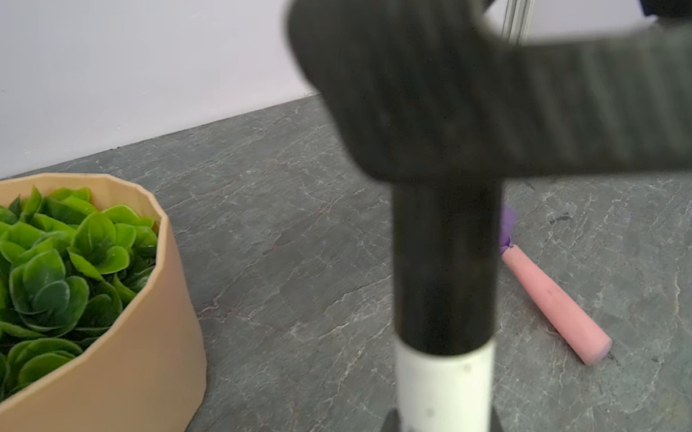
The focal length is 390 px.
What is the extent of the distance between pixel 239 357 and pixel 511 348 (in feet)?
0.65

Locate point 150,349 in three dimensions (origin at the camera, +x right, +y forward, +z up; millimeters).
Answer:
(-84, 202, -56)

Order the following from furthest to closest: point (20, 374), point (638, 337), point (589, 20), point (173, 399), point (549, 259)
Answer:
point (589, 20), point (549, 259), point (638, 337), point (173, 399), point (20, 374)

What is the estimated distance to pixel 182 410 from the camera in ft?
0.83

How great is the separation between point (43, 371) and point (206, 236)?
195 mm

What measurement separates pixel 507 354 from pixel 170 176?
36.9 centimetres

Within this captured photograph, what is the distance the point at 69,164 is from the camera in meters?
0.48

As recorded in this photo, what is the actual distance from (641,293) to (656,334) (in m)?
0.04

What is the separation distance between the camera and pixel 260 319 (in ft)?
1.06

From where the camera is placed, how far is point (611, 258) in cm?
32.6

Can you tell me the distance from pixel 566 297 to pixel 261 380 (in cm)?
22.6

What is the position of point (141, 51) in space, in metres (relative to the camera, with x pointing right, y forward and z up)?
(-0.210, 0.477, 0.166)

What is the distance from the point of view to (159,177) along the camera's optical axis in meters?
0.45

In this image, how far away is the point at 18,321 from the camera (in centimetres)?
19.9

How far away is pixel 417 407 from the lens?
2.12 inches

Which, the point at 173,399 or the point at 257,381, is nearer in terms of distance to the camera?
the point at 173,399

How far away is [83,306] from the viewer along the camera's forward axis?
8.04 inches

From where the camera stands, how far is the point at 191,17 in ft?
1.57

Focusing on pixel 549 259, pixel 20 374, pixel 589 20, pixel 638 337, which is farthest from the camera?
pixel 589 20

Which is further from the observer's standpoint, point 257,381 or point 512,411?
point 257,381

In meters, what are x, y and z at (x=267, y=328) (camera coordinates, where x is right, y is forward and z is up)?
(-0.054, 0.315, -0.079)

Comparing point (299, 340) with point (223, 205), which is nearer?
point (299, 340)

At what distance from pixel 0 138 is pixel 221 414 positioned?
371mm
